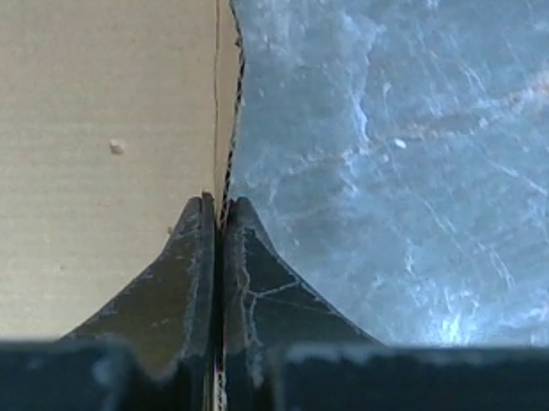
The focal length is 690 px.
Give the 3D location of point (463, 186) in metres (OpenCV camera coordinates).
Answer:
(0.065, -0.007, 0.243)

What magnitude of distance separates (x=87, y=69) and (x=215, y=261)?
8.6cm

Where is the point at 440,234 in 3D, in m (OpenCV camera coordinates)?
(0.059, 0.010, 0.255)

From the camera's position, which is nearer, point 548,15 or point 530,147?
point 548,15

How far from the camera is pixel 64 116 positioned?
178 millimetres

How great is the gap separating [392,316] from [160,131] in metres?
0.136

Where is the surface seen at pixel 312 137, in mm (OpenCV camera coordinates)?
(12, -22, 223)

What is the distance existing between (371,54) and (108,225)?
93mm

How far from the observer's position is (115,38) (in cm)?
16.9

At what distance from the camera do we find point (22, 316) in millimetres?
204

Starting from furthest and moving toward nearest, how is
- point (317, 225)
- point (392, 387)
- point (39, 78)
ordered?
1. point (317, 225)
2. point (39, 78)
3. point (392, 387)

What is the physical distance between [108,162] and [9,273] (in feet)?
0.150

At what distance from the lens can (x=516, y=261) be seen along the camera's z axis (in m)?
0.268

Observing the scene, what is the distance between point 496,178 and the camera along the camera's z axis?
0.243 m

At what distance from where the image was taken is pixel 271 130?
0.718 feet

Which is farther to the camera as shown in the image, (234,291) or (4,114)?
(4,114)

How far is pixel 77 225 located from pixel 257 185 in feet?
0.210

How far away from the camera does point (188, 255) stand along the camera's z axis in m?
0.108

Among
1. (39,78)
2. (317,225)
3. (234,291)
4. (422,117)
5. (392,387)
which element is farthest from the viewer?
(317,225)

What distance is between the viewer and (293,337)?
79 mm

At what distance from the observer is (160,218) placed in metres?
0.195

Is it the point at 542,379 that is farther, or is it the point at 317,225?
the point at 317,225

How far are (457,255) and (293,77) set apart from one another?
0.327ft
